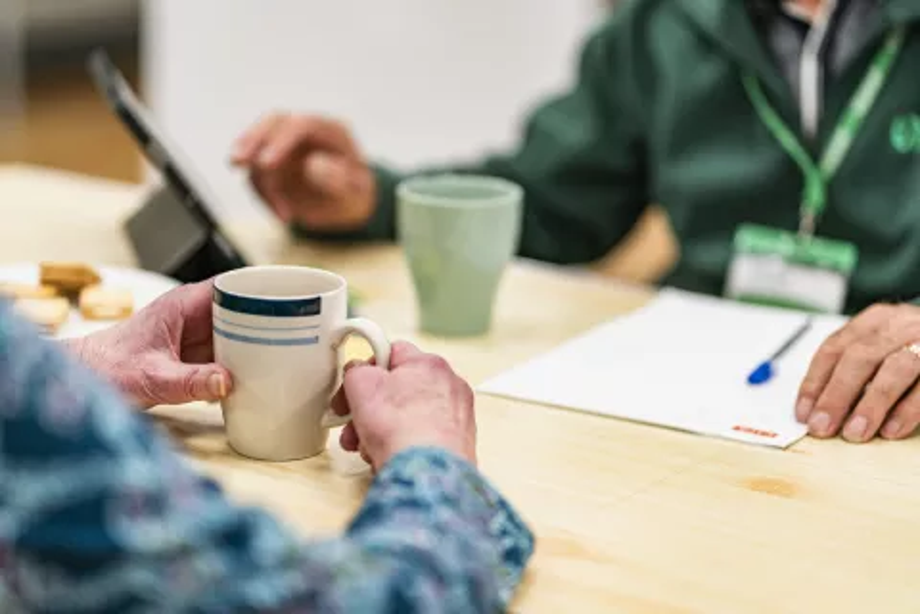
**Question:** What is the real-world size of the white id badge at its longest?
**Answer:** 0.09 m.

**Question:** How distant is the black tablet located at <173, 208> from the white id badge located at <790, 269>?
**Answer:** 0.46 m.

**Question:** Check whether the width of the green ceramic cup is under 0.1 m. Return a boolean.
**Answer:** True

